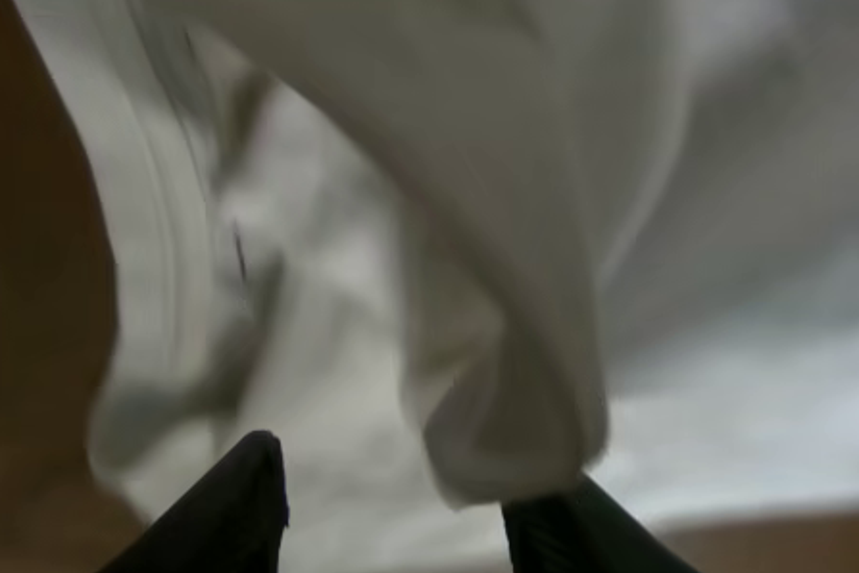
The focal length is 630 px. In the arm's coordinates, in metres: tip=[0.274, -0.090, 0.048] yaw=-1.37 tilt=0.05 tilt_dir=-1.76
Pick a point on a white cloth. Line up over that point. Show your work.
White cloth: at (669, 104)
Spot straight below the gripper: (380, 295)
Offset right in the picture ≈ 0.057 m
Offset up in the picture ≈ 0.041 m
Picture right, in the arm's axes = (cos(yaw), sin(yaw)) = (cos(-1.37), sin(-1.37)) = (0.199, -0.980)
Picture up, in the arm's axes = (-sin(yaw), cos(yaw)) = (0.980, 0.199)
Move = offset right × picture right + offset up × picture up = 0.057 × (0.199, -0.980) + 0.041 × (0.980, 0.199) = (0.052, -0.048) m
New position = tip + move = (0.274, -0.090) + (0.052, -0.048) = (0.326, -0.138) m
Distance to move = √(0.052² + (-0.048)²) = 0.071 m
Lined up before the move (within 0.02 m)? 0.071 ≥ 0.02, so no
